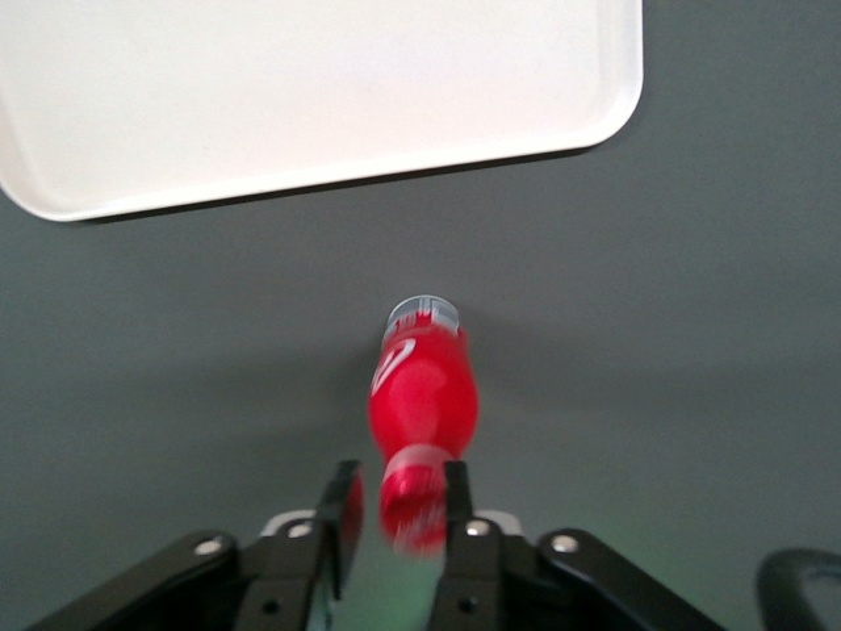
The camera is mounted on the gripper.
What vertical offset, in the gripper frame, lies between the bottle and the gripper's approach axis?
Up by 0.01 m.

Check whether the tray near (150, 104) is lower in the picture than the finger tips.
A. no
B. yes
A

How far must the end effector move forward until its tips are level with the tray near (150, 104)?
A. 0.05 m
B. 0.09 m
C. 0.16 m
C

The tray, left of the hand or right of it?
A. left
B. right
A

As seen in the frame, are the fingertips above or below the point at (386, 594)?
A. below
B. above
B

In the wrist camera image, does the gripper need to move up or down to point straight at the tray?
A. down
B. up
B

